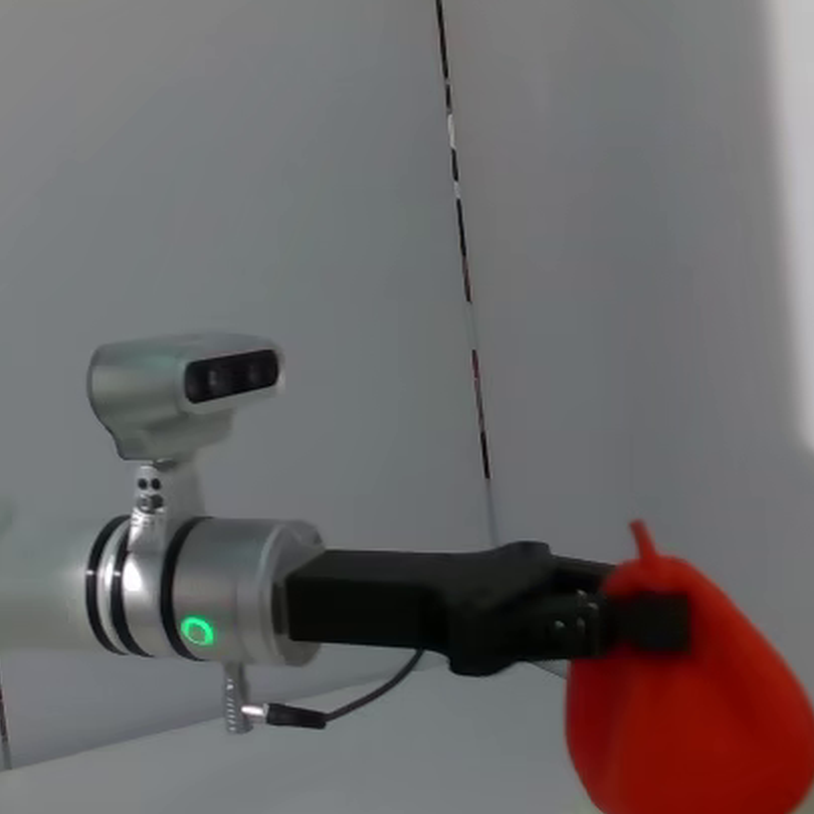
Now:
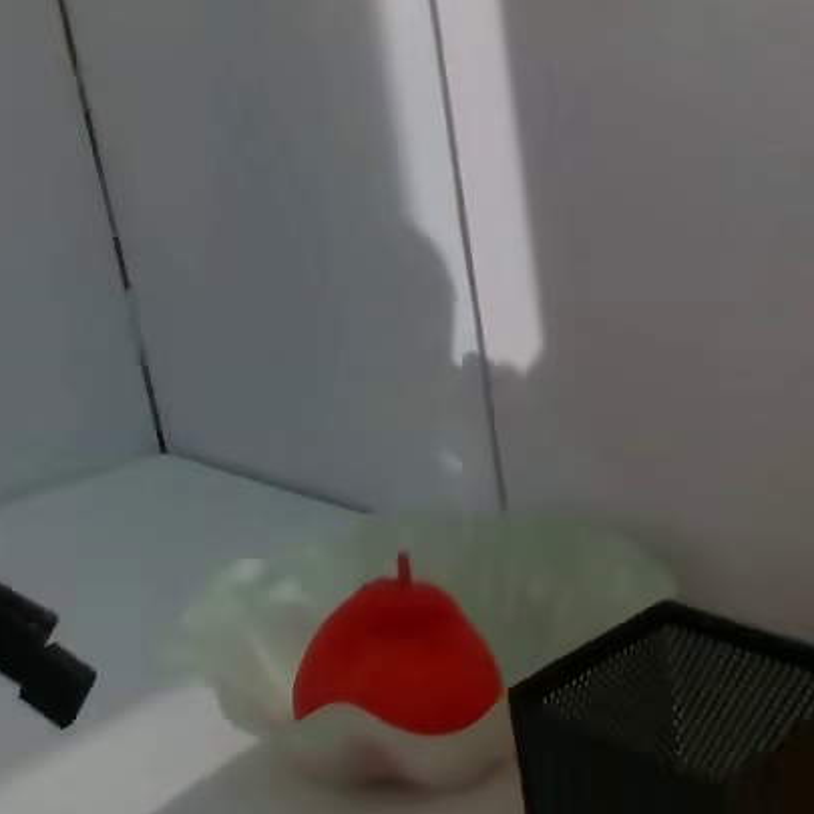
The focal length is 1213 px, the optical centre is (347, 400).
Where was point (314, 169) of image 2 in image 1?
[699, 382]
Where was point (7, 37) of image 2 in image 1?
[407, 244]
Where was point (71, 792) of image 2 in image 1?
out of view
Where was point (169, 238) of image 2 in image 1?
[538, 437]
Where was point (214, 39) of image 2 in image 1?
[605, 253]
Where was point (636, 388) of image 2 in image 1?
out of view
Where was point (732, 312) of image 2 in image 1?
out of view
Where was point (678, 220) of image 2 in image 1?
out of view
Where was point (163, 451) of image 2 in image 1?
hidden
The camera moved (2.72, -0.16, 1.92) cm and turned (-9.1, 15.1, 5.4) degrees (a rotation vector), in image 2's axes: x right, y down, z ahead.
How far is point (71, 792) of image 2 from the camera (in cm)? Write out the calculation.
In image 1: out of view, so can't triangulate
Estimated depth ≈ 53.1 cm
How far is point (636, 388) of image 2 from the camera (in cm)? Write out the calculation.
In image 1: out of view, so can't triangulate
Estimated depth ≈ 59.3 cm
